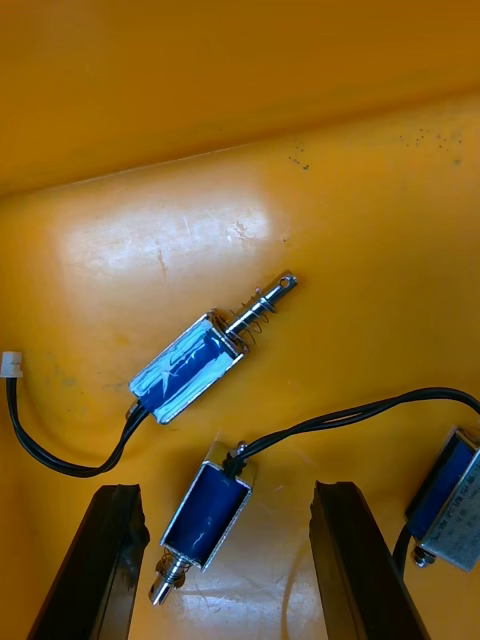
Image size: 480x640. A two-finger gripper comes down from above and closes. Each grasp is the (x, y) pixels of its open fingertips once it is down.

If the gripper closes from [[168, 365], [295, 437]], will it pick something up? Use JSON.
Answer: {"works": false, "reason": "misses"}

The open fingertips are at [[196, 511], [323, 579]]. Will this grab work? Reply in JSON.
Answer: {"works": false, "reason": "finger_hits_object"}

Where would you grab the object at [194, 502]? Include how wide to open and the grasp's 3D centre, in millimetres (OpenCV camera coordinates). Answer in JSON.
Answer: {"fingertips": [[146, 479], [257, 548]], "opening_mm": 39, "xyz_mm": [-9, 61, 118]}

